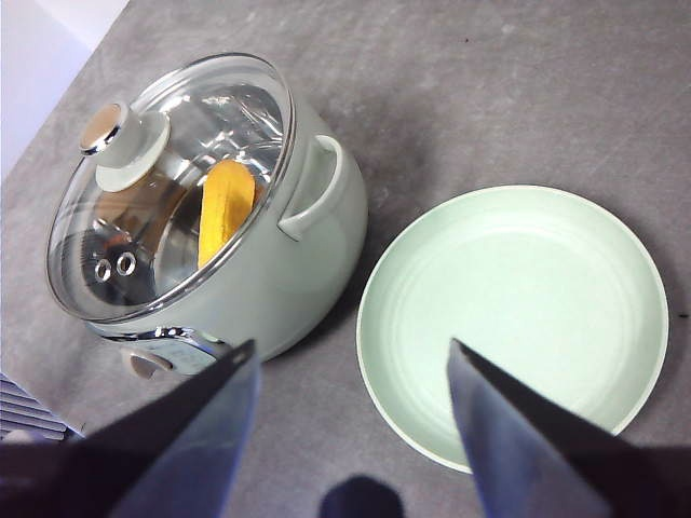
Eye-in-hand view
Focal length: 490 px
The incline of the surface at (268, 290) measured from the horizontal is 86 deg.
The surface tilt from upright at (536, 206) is 46 deg.
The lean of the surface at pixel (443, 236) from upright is 56 deg.
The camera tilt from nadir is 40 deg.
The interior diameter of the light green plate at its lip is 18.8 cm.
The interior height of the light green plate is 2.1 cm.
